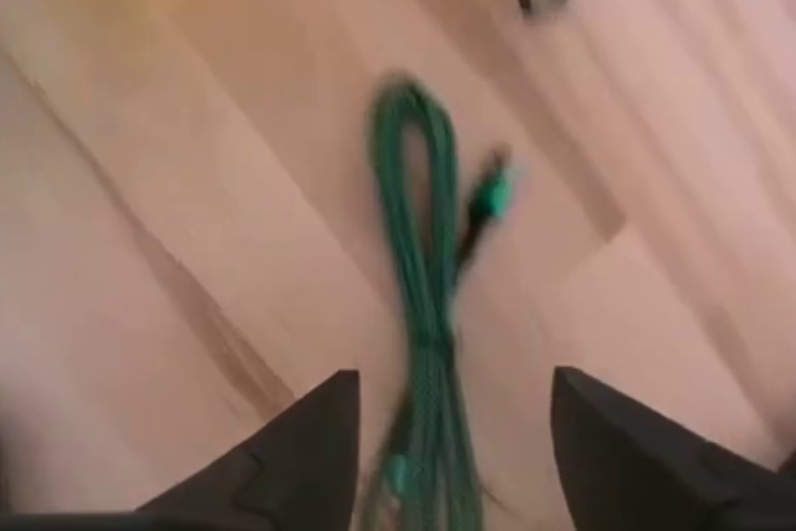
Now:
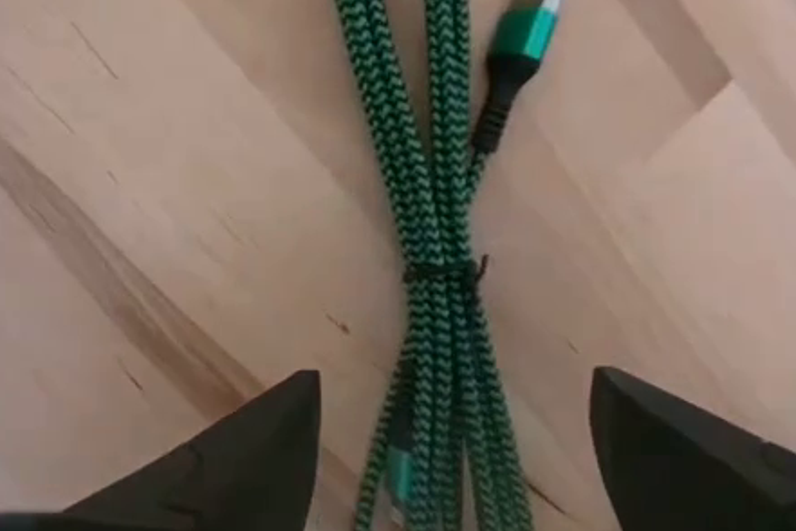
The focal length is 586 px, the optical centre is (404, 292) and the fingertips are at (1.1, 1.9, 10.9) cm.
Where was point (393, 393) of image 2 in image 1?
[396, 421]
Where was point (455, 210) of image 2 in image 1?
[443, 303]
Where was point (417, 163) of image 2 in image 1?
[421, 270]
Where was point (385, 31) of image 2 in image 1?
[405, 190]
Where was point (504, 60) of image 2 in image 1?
[479, 215]
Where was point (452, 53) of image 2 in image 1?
[446, 209]
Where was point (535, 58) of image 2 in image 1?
[498, 216]
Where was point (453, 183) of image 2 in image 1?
[443, 286]
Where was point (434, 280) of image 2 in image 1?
[427, 347]
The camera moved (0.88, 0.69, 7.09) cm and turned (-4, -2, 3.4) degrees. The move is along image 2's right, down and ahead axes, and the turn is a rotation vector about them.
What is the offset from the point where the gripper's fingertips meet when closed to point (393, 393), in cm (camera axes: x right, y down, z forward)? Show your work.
In image 1: (396, 421)
Lens distortion: small
Corrected for the turn = (396, 421) rotated by (4, 2, -3.4) degrees = (423, 378)
Disparity in x = 423 - 393 = 30 px
Pixels from centre = 423 - 404 = 19 px
Depth = (focal length * move right - pixels from centre * move ahead) / disparity = (586 * 0.88 - 19 * 7.09) / 30 = (515.68 - 134.71) / 30 = 380.97 / 30 = 12.7 cm
Right of the camera = (x - centre x) * depth / focal length = (393 - 404) * 12.7 / 586 = -0.2 cm
Down from the camera = (y - centre y) * depth / focal length = (393 - 292) * 12.7 / 586 = 2.2 cm
From the fingertips = (right, down, depth) - fingertips = (-0.2, 2.2, 12.7) - (1.1, 1.9, 10.9) = (-1.3, 0.3, 1.8) cm
Between the fingers? no
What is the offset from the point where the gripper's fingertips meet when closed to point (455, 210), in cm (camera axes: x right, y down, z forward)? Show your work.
In image 1: (443, 303)
Lens distortion: small
Corrected for the turn = (443, 303) rotated by (4, 2, -3.4) degrees = (463, 259)
Disparity in y = 259 - 210 = 49 px
Pixels from centre = 259 - 292 = -33 px
Depth = (focal length * move down - pixels from centre * move ahead) / disparity = (586 * 0.69 - (-33) * 7.09) / 49 = (404.34 - (-233.97)) / 49 = 638.31 / 49 = 13.0 cm
Right of the camera = (x - centre x) * depth / focal length = (455 - 404) * 13.0 / 586 = 1.1 cm
Down from the camera = (y - centre y) * depth / focal length = (210 - 292) * 13.0 / 586 = -1.8 cm
From the fingertips = (right, down, depth) - fingertips = (1.1, -1.8, 13.0) - (1.1, 1.9, 10.9) = (0.0, -3.7, 2.1) cm
Between the fingers? no
